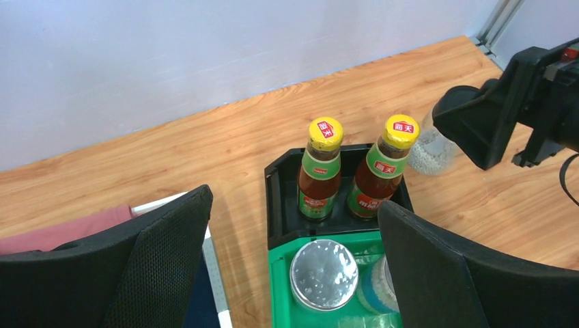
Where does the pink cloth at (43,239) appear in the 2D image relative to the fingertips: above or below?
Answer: The pink cloth at (43,239) appears below the fingertips in the 2D image.
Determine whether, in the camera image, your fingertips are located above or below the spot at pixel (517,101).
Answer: In the camera image, the fingertips are below the spot at pixel (517,101).
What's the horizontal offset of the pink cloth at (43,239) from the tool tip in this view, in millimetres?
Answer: My estimate is 279 millimetres left.
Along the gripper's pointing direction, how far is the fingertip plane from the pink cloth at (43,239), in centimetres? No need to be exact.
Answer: Looks like 6 centimetres.
